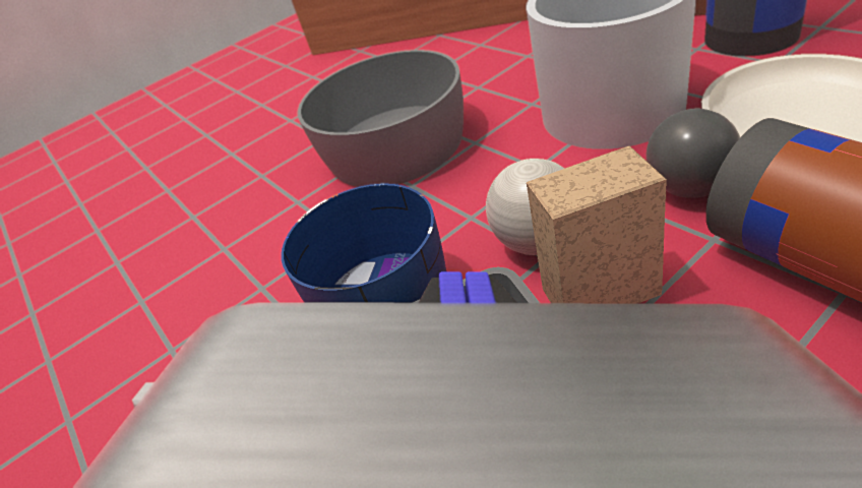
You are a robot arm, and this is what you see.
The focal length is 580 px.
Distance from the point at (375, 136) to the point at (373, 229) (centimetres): 5.9
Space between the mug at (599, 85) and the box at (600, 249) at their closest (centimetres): 8.4
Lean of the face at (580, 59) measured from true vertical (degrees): 1
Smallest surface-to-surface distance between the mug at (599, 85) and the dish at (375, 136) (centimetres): 4.2
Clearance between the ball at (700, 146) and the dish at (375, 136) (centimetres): 10.8
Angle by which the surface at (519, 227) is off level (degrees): 75
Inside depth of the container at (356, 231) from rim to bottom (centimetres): 4.0
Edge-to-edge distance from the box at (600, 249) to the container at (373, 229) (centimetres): 3.8
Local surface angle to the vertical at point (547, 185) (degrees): 90
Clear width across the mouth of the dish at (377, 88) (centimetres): 9.5
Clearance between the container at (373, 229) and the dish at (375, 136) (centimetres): 5.5
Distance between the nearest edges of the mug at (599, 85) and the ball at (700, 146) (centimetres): 2.6
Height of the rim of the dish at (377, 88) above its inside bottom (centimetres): 3.7
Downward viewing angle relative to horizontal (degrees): 40
